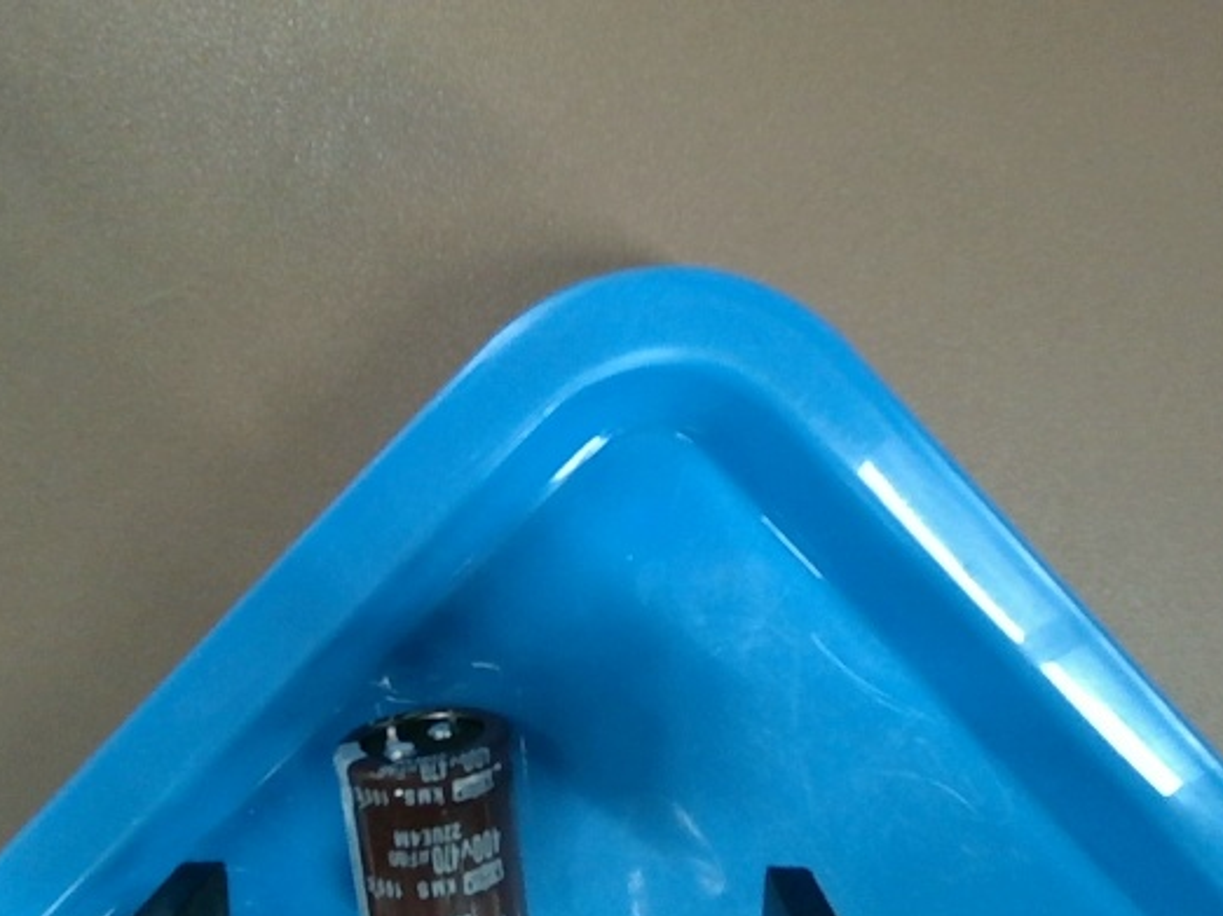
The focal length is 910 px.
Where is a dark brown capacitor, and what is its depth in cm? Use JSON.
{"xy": [432, 870], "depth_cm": 14.6}
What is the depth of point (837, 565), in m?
0.159
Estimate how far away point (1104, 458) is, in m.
0.161
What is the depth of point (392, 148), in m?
0.153
